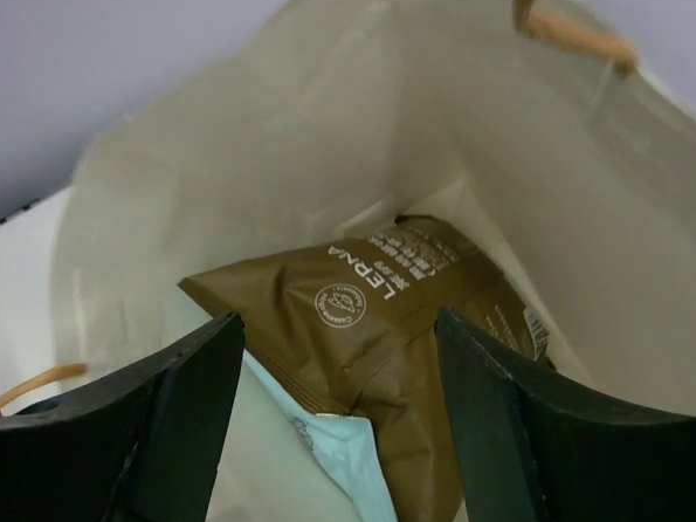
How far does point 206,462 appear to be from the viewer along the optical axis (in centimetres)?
11.2

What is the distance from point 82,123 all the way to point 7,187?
117 mm

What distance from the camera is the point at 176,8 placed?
0.43 metres

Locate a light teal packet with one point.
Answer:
(342, 465)

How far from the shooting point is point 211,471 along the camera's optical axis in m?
0.12

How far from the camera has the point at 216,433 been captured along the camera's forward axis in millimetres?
120

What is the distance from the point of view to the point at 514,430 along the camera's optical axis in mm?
74

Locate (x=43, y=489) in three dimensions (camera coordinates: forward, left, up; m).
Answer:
(0.058, 0.038, -0.028)

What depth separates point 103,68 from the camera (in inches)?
17.59

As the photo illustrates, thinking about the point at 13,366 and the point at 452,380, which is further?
the point at 13,366

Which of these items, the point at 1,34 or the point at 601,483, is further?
the point at 1,34

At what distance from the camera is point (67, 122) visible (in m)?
0.48

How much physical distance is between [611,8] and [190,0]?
42.8 centimetres

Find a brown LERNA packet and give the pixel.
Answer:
[377,289]

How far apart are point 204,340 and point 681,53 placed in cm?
52.5

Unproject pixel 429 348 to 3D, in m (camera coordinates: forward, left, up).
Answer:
(0.226, -0.040, -0.043)

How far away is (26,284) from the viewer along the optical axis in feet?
1.54

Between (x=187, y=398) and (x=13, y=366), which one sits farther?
(x=13, y=366)
